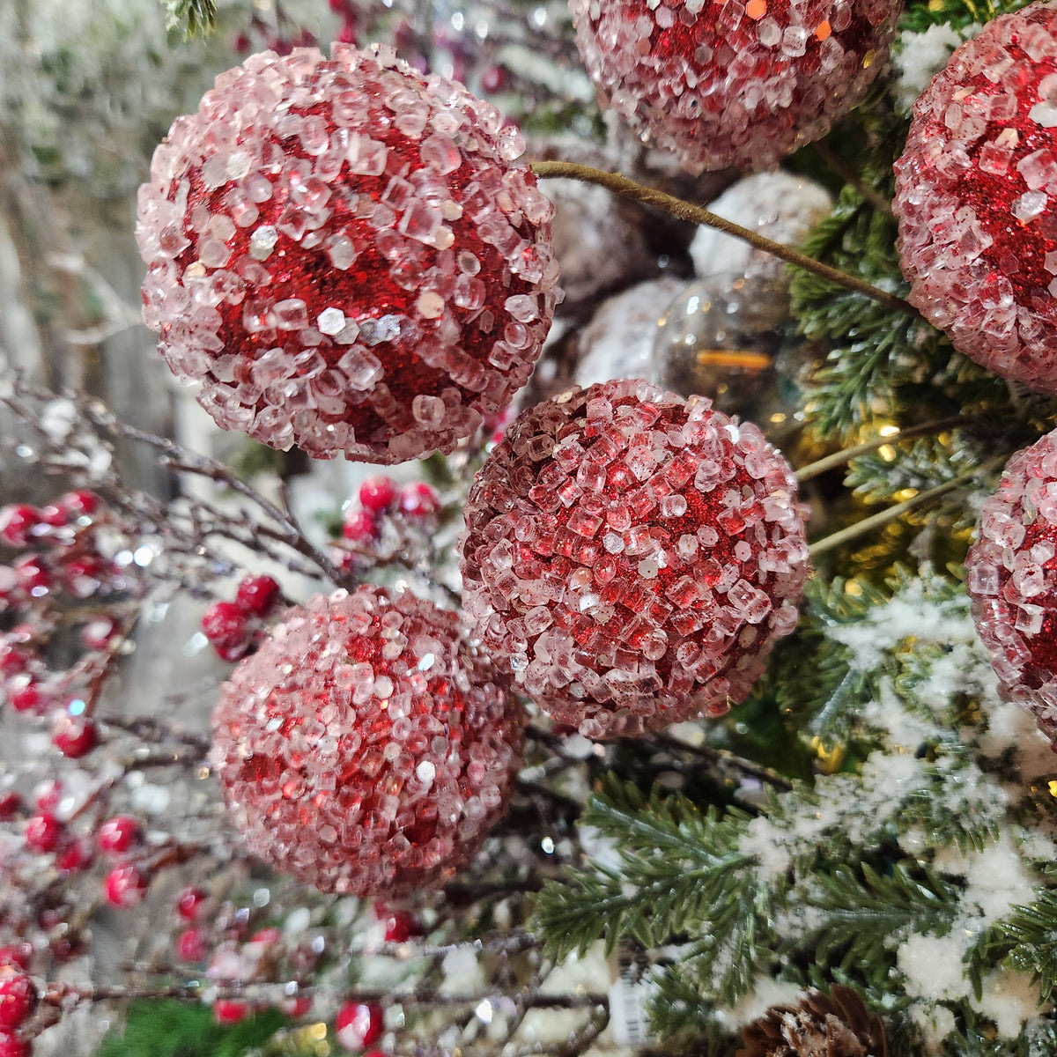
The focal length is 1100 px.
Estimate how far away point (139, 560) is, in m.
0.279
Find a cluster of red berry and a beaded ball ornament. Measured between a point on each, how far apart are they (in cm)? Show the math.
Cluster of red berry: pixel (241, 617), depth ~ 25.9 cm
Beaded ball ornament: pixel (345, 257), depth ~ 15.0 cm
Gap across the image ~ 7.2 cm
Depth gap = 25.9 - 15.0 = 10.9 cm
Straight-line distance = sqrt(gap across the image**2 + depth gap**2) = sqrt(7.2**2 + 10.9**2) = 13.1 cm
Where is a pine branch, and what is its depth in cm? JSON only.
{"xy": [660, 881], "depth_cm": 21.7}
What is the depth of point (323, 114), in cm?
15.4
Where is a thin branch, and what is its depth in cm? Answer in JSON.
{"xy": [720, 225], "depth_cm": 18.0}
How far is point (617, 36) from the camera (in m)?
0.174
